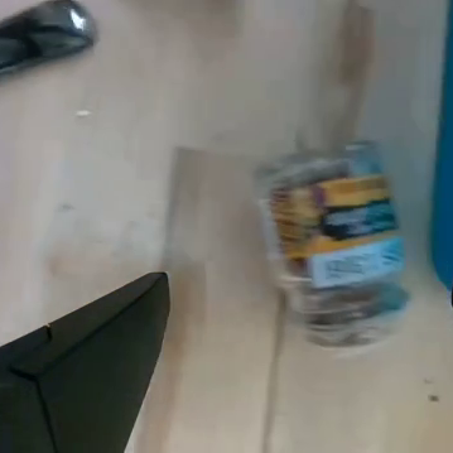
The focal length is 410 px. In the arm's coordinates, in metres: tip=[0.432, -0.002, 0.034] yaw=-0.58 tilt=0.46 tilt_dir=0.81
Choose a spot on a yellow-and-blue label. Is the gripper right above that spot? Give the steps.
Yellow-and-blue label: at (336, 251)
Going straight down, the gripper lands at: (321, 292)
Error right in the image ≈ 0.004 m
Error up in the image ≈ 0.011 m
Image right, in the arm's axes = (cos(yaw), sin(yaw)) = (cos(-0.58), sin(-0.58)) = (0.836, -0.548)
Image up, in the arm's axes = (-sin(yaw), cos(yaw)) = (0.548, 0.836)
Move = error right × image right + error up × image up = 0.004 × (0.836, -0.548) + 0.011 × (0.548, 0.836) = (0.009, 0.007) m
Goal = tip + move = (0.432, -0.002) + (0.009, 0.007) = (0.441, 0.005) m
Length of the move = √(0.009² + 0.007²) = 0.011 m
Lined up (within 0.02 m)? 0.011 < 0.02, so yes
